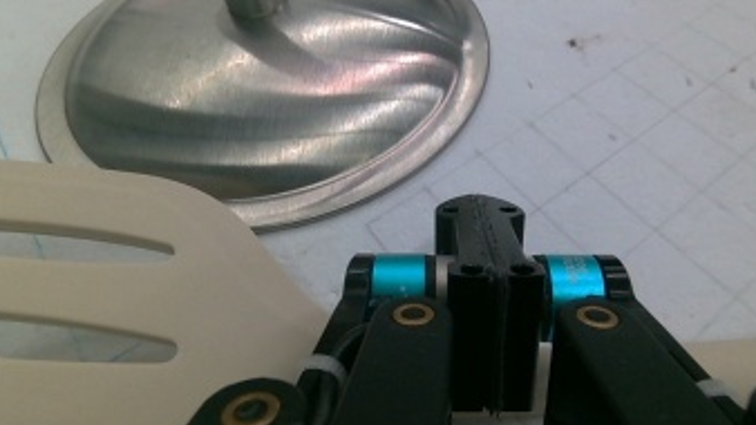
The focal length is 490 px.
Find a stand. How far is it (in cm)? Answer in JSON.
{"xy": [271, 81], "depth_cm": 14.7}
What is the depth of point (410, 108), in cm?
14.7
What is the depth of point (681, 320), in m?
0.112
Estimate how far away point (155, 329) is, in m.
0.078
